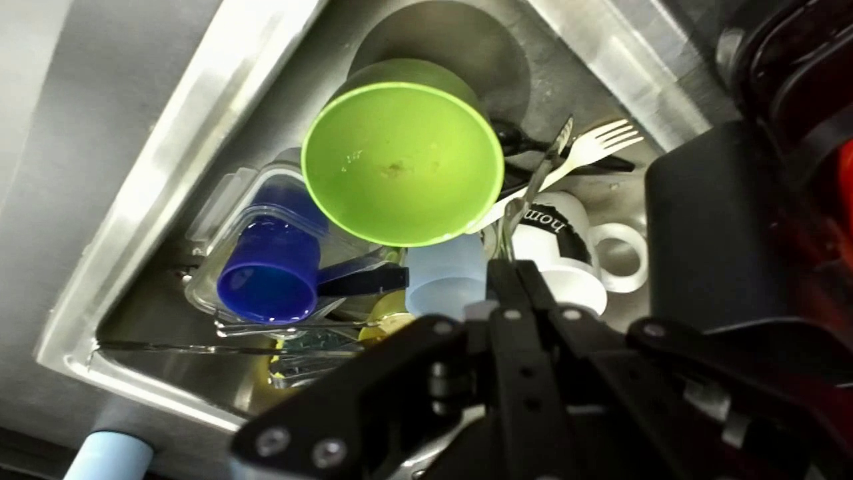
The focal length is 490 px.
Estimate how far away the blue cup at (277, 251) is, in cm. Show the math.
Real size ≈ 7.1 cm
Opposite edges: (240, 236), (318, 269)
Size in the image = √((318 − 240)² + (269 − 236)²) = 85 px
Distance = focal length × real size ÷ size in the image = 490 × 7.1 ÷ 85 = 40.9 cm
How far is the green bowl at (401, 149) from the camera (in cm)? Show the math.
Real size ≈ 14.8 cm
Opposite edges: (356, 73), (442, 241)
Size in the image = √((442 − 356)² + (241 − 73)²) = 189 px
Distance = focal length × real size ÷ size in the image = 490 × 14.8 ÷ 189 = 38.4 cm
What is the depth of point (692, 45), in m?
0.237
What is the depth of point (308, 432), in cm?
8.5
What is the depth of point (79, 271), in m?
0.365
